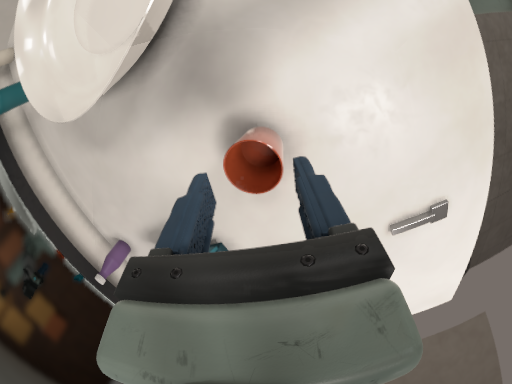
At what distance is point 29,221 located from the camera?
344mm

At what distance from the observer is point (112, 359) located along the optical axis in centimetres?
3.5

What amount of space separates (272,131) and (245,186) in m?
0.088

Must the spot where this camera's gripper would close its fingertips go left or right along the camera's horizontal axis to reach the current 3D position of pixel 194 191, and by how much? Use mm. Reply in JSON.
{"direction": "left", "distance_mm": 36}

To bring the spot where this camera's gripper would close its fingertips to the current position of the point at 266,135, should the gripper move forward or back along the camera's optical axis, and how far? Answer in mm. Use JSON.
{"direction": "forward", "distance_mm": 107}

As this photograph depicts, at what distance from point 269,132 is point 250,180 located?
0.073 m

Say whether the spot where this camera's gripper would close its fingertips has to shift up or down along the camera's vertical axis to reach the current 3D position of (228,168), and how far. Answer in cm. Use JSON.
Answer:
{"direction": "up", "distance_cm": 2.3}

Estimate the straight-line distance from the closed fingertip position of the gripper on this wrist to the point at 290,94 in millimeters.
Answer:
176

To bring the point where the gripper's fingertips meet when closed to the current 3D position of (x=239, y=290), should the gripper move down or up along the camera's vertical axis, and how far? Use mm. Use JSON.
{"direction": "down", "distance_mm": 36}

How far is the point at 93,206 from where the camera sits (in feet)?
1.681

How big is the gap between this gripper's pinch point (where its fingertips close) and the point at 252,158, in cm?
17.4

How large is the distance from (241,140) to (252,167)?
87mm

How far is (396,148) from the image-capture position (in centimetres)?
27.1

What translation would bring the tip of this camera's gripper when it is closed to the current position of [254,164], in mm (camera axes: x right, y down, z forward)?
(0, -35, 174)

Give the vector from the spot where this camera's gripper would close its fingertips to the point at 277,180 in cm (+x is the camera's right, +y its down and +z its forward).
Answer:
(3.0, -0.7, 11.1)

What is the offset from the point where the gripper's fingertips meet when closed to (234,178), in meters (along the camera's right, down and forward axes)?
(-0.026, -0.010, 0.127)

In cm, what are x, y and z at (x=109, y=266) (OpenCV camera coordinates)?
(-44.1, 22.4, 49.1)

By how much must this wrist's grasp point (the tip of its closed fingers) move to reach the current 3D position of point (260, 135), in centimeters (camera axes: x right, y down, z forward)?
(0.8, -6.2, 10.0)

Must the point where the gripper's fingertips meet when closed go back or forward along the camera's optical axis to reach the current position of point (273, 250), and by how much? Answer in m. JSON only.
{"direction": "back", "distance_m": 0.088}

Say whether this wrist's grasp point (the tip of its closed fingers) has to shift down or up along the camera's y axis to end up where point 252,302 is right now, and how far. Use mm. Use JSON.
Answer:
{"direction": "down", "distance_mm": 39}
